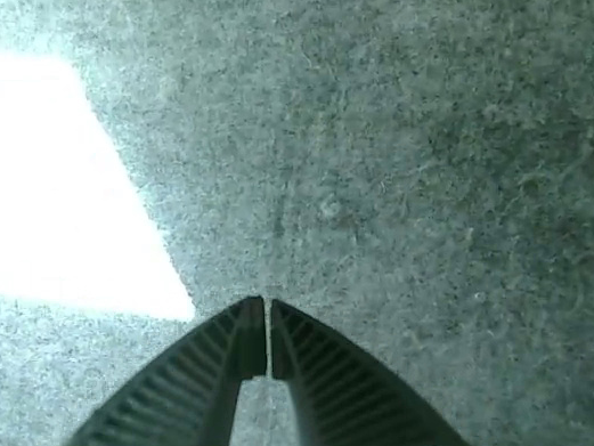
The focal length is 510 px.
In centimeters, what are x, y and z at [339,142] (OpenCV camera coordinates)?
(2.1, -4.0, 25.4)

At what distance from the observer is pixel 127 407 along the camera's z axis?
9.1 cm

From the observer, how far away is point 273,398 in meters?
0.260

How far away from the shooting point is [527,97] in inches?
9.57

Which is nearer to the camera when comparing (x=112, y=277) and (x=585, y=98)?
(x=585, y=98)

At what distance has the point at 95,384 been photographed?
0.271 m

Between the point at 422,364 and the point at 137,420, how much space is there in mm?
188

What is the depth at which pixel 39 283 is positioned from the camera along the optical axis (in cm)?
27.3

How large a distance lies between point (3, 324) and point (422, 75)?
25.3 cm

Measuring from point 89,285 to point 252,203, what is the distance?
3.82 inches

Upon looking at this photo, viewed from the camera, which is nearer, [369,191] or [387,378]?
[387,378]

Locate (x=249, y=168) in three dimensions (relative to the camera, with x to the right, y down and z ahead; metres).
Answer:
(-0.024, -0.028, 0.260)

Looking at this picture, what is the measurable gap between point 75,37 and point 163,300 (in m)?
0.145

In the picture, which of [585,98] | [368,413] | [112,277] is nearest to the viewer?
[368,413]

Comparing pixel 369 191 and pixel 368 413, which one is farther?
pixel 369 191

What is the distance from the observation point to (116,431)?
3.34 inches

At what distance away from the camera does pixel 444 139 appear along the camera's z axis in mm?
248

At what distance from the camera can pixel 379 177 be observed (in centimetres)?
25.2

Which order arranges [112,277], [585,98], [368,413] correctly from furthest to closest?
[112,277]
[585,98]
[368,413]

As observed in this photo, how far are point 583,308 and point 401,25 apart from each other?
15.9 centimetres

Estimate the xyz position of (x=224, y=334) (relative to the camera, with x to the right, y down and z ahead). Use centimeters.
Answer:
(-1.7, 2.5, 11.6)

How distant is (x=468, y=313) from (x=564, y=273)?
4.8 cm

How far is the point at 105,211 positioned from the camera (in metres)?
0.268
